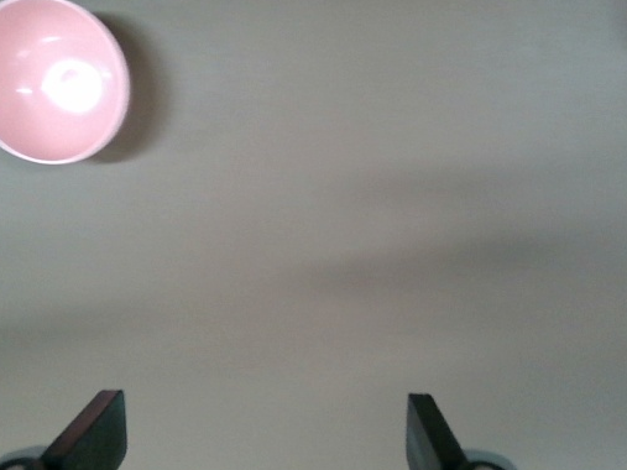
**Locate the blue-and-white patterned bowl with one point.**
I don't see the blue-and-white patterned bowl anywhere in the frame.

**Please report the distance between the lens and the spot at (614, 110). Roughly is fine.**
46 centimetres.

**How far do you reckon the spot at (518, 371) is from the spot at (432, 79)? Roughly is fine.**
32 centimetres.

